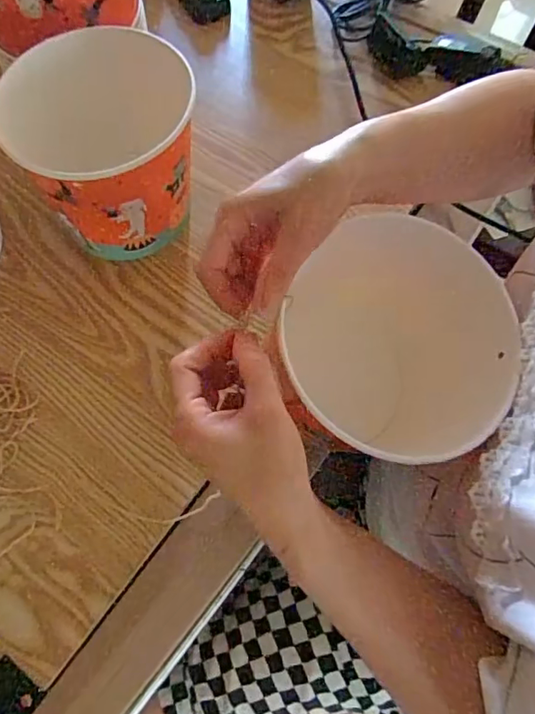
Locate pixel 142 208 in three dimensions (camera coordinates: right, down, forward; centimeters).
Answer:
(-10.9, -12.6, 43.4)

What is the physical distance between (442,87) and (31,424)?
1.822ft

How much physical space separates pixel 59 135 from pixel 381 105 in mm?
373

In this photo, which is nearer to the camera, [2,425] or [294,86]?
[2,425]

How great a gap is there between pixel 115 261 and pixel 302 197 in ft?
0.809

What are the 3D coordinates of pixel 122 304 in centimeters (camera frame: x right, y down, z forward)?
(-14.1, -5.0, 48.2)

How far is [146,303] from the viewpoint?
19.11 inches

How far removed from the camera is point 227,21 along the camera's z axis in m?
0.639

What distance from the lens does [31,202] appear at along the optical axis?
51.0 cm

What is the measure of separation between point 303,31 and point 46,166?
0.411 meters

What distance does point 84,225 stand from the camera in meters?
0.437

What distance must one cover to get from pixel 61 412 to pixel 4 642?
0.177 metres

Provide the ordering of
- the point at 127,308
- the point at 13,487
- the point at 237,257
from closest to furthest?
the point at 237,257, the point at 13,487, the point at 127,308

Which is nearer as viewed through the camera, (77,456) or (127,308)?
(77,456)

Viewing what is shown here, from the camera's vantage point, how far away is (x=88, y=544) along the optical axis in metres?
0.396

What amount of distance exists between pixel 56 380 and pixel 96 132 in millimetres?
209

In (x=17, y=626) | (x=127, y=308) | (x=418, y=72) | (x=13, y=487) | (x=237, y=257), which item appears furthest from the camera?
(x=418, y=72)

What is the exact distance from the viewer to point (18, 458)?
41.6 centimetres

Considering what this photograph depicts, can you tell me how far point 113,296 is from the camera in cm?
48.5

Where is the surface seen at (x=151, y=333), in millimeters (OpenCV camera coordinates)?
(-111, -21, 471)

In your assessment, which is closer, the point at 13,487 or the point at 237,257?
the point at 237,257

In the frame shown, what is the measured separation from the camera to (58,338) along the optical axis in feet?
1.518

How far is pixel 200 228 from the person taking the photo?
0.514 m
